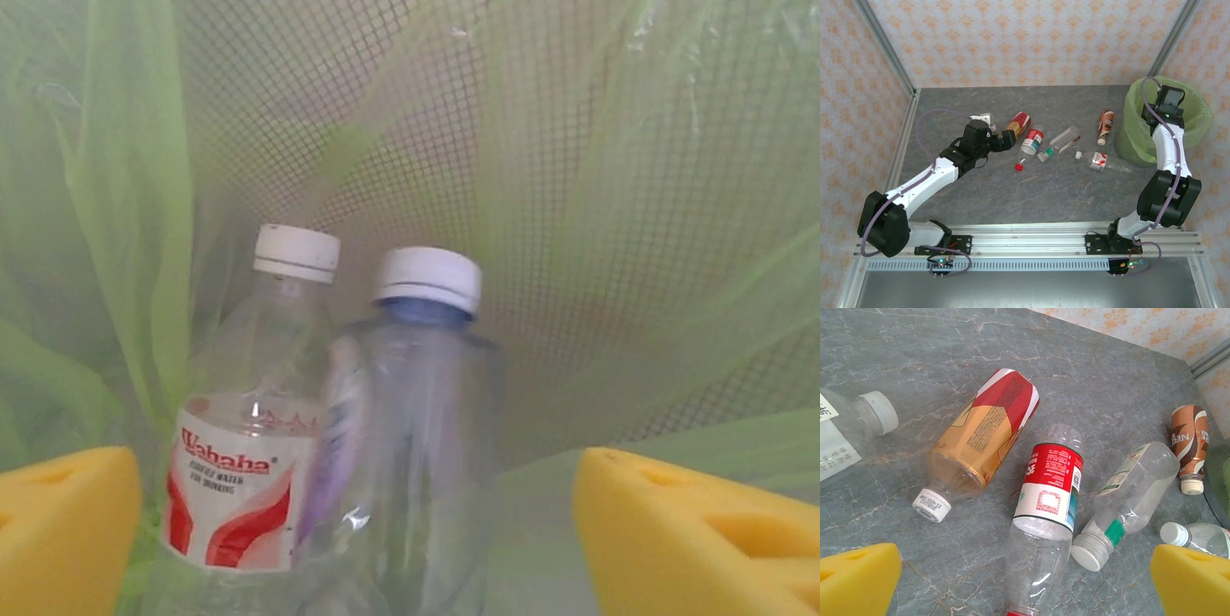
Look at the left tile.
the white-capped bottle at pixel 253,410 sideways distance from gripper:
Left 3.5 centimeters
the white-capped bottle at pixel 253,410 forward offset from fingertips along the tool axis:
8.6 centimeters
